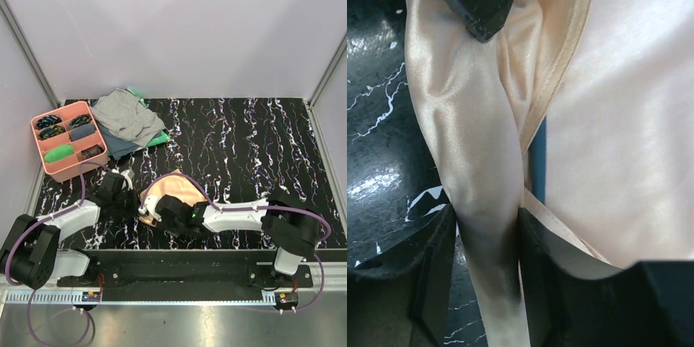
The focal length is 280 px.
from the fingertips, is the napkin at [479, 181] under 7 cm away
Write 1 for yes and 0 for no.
1
